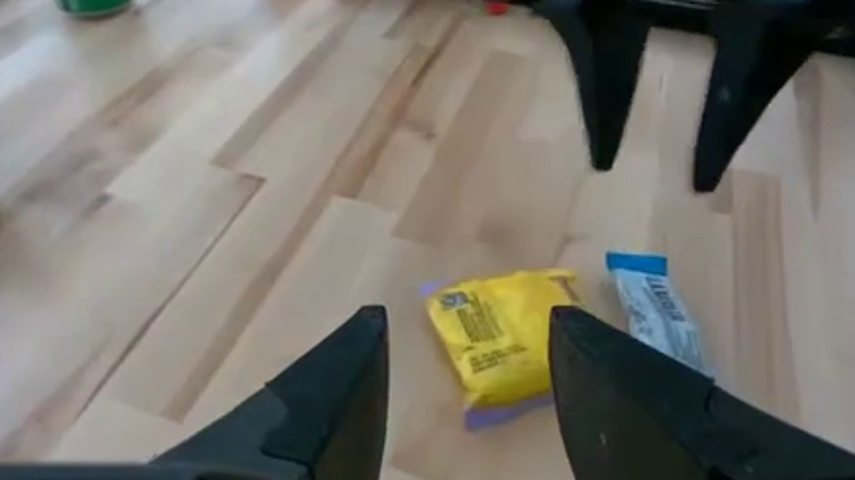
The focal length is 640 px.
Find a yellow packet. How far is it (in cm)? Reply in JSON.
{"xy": [489, 312], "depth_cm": 28.4}
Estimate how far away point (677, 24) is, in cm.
51.7
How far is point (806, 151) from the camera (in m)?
0.402
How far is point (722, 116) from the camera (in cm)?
23.4
